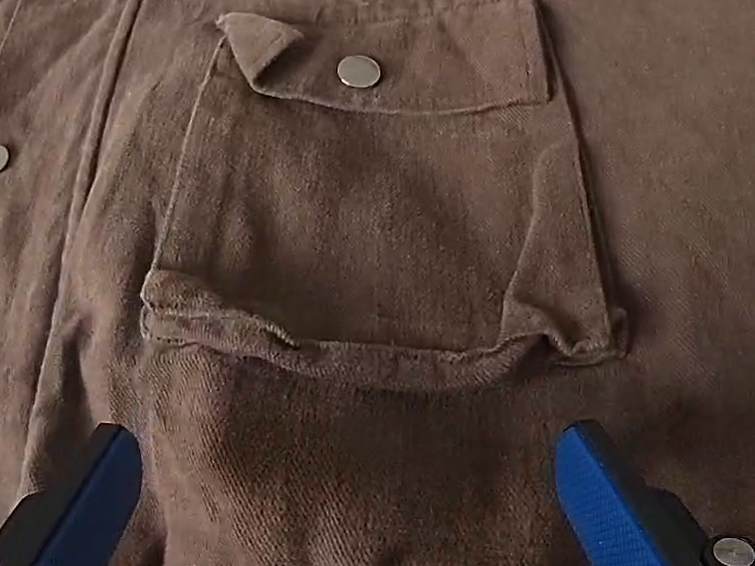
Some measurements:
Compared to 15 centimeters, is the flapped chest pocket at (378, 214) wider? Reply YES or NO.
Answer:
NO
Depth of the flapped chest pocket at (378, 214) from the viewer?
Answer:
Looking through the camera, the flapped chest pocket at (378, 214) is about 15.0 centimeters away.
